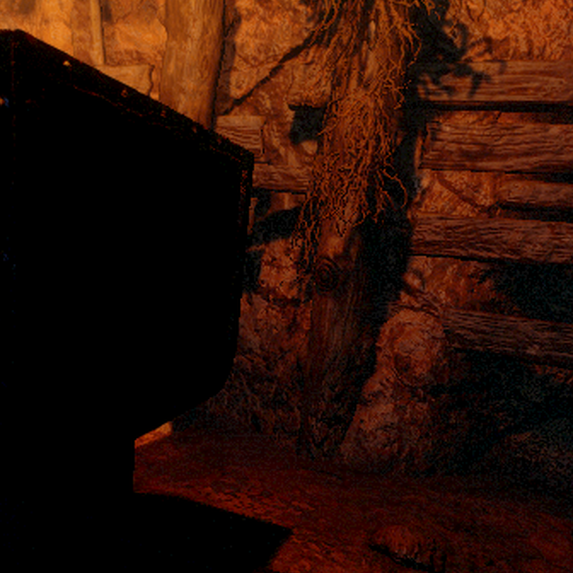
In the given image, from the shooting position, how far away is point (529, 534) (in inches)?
103

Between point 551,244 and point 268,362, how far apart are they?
6.03 ft

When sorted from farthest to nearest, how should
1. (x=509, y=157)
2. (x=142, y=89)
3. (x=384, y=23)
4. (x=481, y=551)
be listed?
(x=142, y=89)
(x=509, y=157)
(x=384, y=23)
(x=481, y=551)

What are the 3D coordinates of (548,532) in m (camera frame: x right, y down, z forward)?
(1.28, 1.22, 2.68)

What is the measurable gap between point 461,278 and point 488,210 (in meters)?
0.40

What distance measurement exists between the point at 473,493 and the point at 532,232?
1.46m

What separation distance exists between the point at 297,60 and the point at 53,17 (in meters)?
1.81

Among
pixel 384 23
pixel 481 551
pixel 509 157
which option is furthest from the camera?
pixel 509 157

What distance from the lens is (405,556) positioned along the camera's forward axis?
211 centimetres

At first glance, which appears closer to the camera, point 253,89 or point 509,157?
point 509,157

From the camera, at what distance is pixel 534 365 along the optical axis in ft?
11.4

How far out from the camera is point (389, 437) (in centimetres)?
312

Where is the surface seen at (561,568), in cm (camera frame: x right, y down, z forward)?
(112, 117, 222)

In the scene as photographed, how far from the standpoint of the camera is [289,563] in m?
1.91

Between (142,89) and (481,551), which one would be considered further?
(142,89)

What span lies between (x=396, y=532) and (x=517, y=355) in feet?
4.69

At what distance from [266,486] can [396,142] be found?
1.96 meters

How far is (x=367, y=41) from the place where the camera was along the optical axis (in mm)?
3013

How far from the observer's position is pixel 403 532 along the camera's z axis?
2.18 metres

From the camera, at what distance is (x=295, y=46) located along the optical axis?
3.68 meters

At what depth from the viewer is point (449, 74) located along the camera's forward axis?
10.6 ft

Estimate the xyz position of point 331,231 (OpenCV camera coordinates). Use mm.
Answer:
(235, -284, 3079)

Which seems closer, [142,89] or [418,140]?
[418,140]
